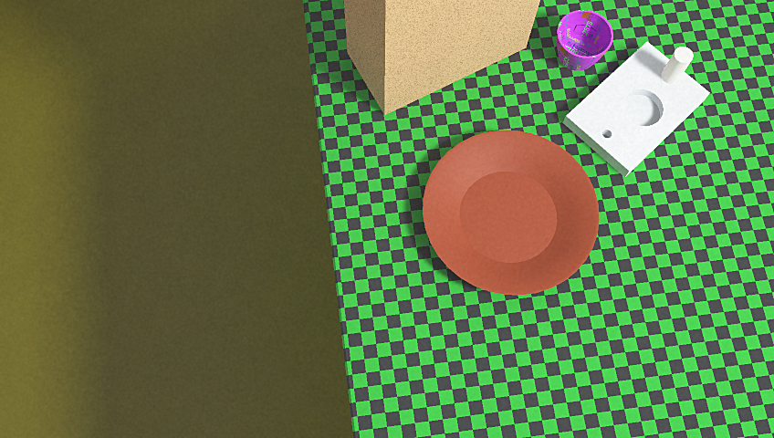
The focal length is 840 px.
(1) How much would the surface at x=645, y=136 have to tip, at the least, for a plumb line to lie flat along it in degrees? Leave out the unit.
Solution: 90
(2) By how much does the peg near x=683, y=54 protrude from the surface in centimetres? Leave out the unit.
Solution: 4
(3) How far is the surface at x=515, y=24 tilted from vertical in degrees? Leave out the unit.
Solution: 0
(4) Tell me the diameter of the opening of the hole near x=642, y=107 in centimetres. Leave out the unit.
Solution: 4
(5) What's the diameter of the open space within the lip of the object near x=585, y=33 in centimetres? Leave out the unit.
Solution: 5
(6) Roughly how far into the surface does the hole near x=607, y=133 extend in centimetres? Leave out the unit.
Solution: 1
